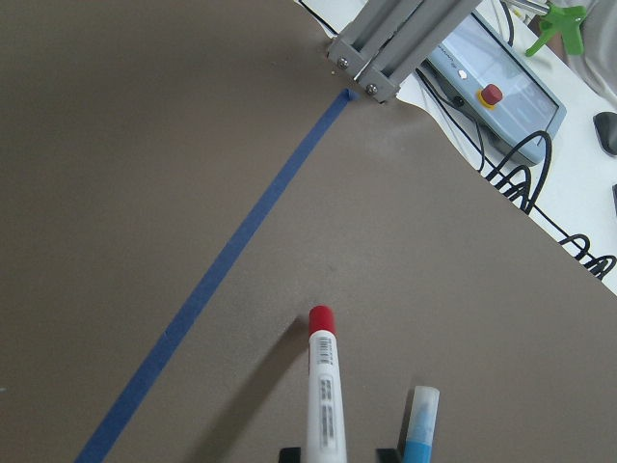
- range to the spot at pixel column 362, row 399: 270 mm
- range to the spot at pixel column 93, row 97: 263 mm
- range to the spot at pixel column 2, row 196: 217 mm
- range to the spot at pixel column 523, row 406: 334 mm
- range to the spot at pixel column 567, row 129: 838 mm
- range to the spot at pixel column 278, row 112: 333 mm
